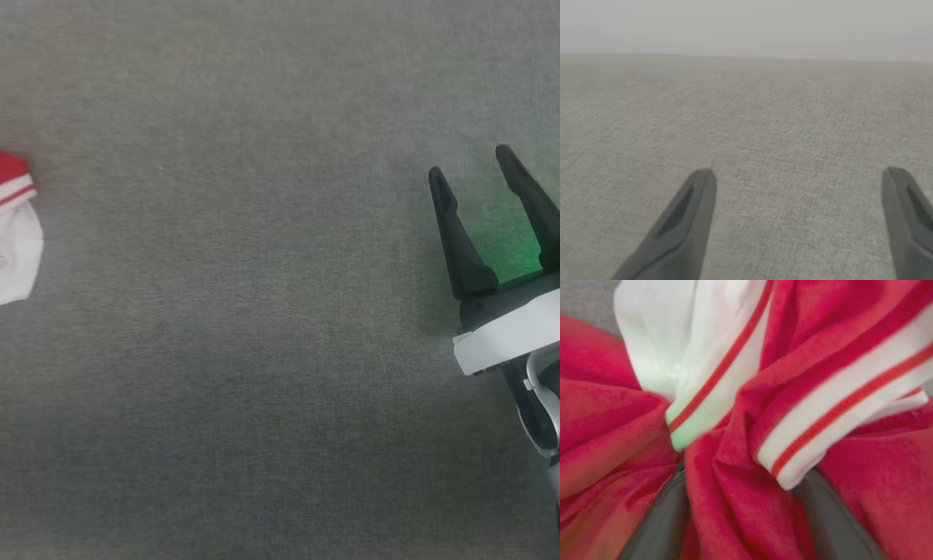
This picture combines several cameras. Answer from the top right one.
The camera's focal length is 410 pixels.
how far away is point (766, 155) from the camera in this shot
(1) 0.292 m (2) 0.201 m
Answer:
(2)
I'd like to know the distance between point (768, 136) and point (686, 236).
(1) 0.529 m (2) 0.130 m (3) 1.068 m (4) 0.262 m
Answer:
(2)
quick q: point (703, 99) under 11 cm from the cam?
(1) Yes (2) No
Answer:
(2)
